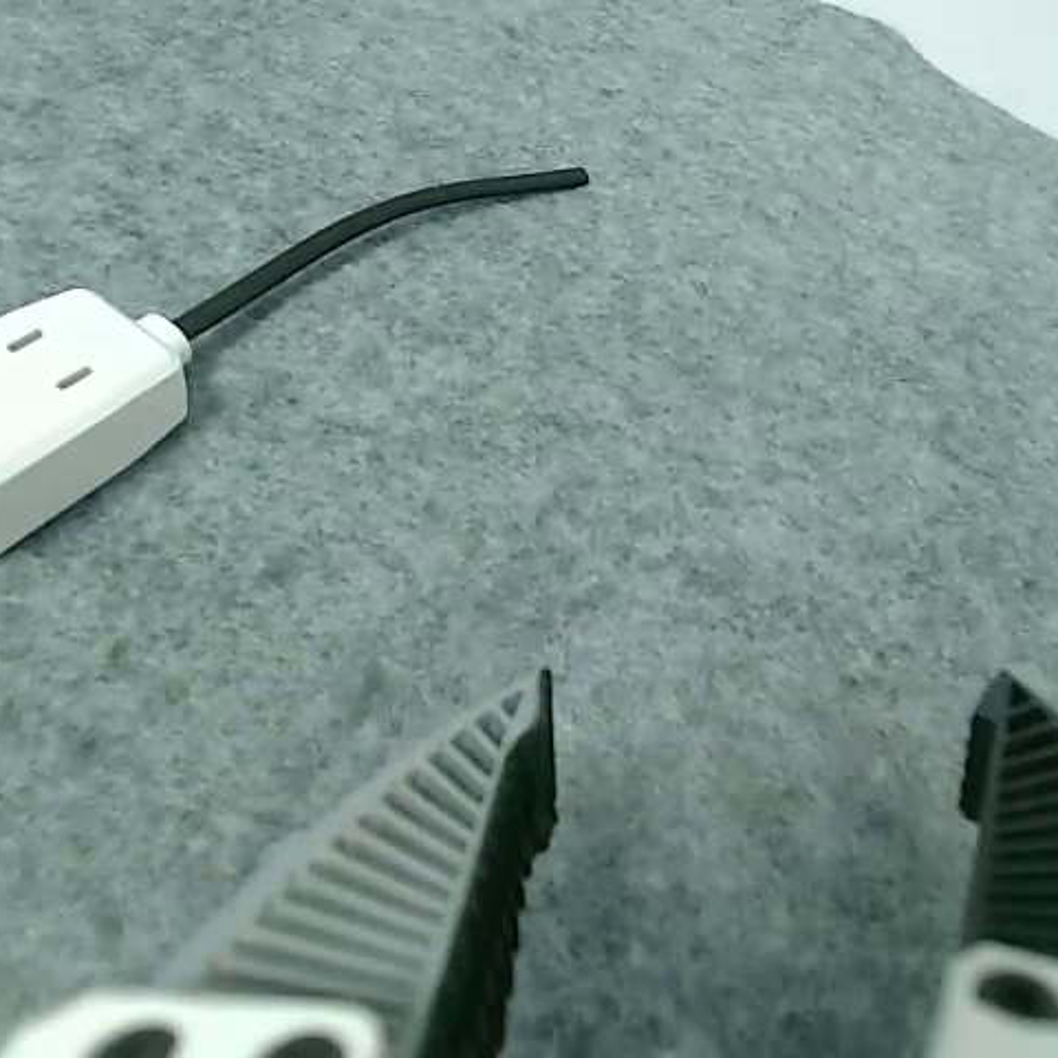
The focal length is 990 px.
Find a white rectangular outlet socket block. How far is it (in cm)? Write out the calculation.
Pixel: (69, 391)
Edges: (70, 289), (70, 505)
Apparent size = 505 − 289 = 216 px
Real size ≈ 4.1 cm
Distance from the camera = focal length × real size ÷ apparent size = 990 × 4.1 ÷ 216 = 18.8 cm
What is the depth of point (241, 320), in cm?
21.3
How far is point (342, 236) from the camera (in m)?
0.225
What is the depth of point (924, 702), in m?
0.214
